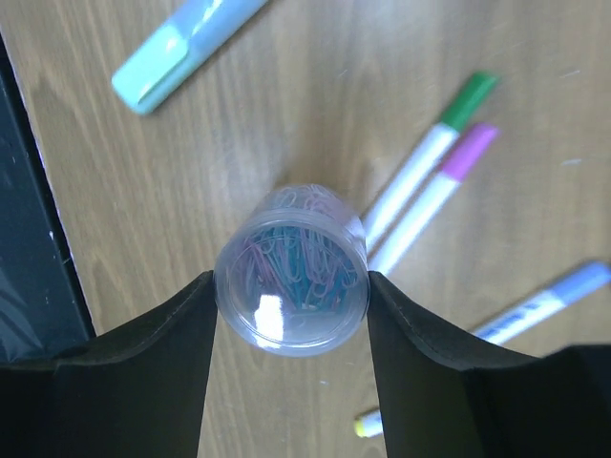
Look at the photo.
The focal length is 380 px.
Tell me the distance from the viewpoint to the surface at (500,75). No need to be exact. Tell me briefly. I'd say 18 cm.
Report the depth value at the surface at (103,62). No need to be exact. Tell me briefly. The surface at (103,62) sits about 19 cm away.
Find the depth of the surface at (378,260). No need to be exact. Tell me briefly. Roughly 22 cm from the viewpoint.
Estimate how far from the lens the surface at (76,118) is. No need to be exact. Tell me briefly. That's 20 cm.
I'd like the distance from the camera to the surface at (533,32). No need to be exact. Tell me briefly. About 17 cm.
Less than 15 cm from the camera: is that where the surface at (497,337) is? no
